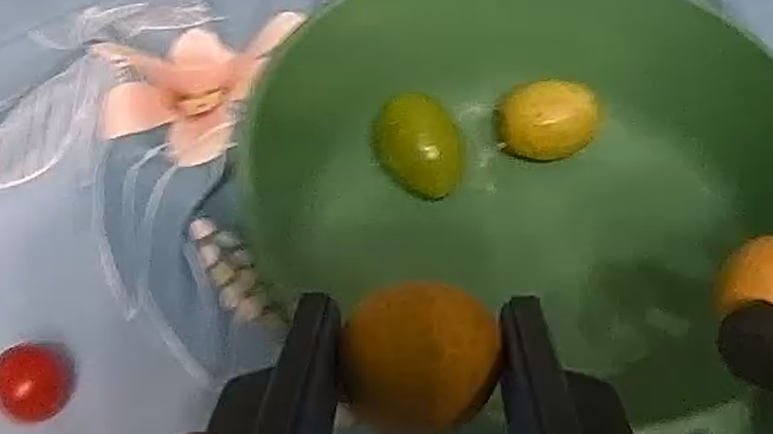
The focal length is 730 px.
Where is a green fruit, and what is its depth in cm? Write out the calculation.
Position in the image: (416, 138)
Endpoints: (382, 106), (457, 181)
Size in pixels = √((457 − 382)² + (181 − 106)²) = 106 px
Actual size ≈ 4.3 cm
Distance = focal length × actual size / size in pixels = 730 × 4.3 / 106 = 29.6 cm
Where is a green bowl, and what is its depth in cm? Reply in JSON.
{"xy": [712, 149], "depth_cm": 29.5}
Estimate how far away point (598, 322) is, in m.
0.266
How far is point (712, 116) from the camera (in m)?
0.291
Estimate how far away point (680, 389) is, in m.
0.240
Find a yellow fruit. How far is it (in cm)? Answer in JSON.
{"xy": [423, 342], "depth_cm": 10.5}
